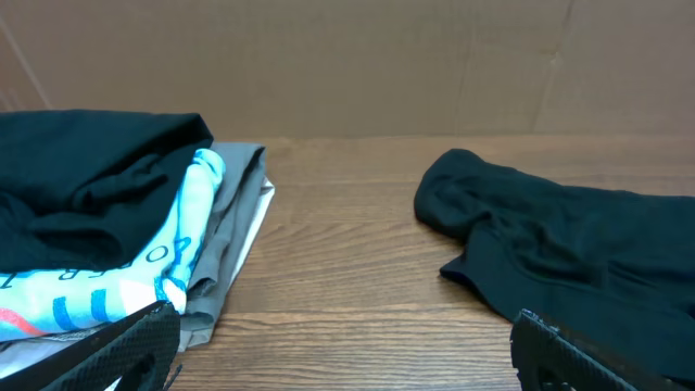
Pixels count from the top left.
- By how much should the gripper move forward to bring its tips level with the black fabric @ (95,163) in centimetres? Answer in a sentence.
- The forward distance from the fingertips along the approach axis to the black fabric @ (95,163) is 18.3 cm.
- What side-to-side motion aligns the claw with the black fabric @ (95,163) in centimetres? Answer in a sentence.
- The lateral offset of the black fabric @ (95,163) from the gripper fingertips is 19.6 cm left.
